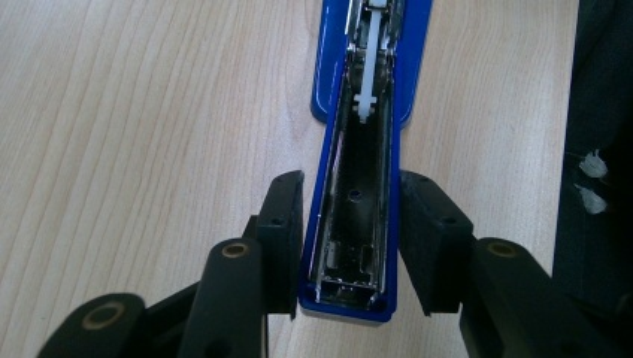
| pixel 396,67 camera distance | 13 cm |
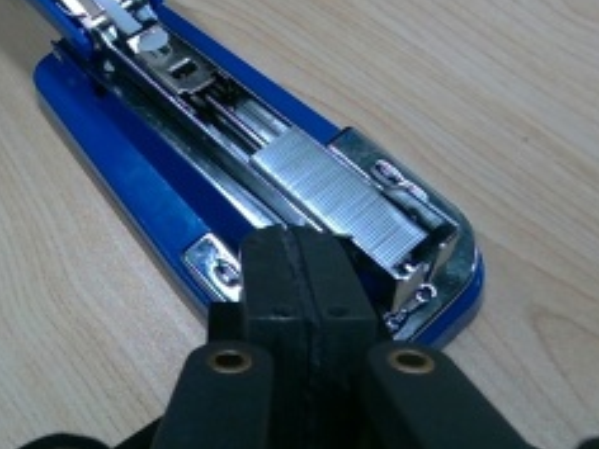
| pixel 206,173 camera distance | 12 cm |
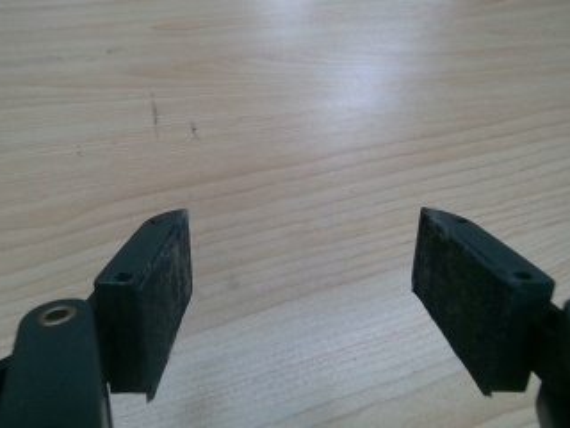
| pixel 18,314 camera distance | 15 cm |
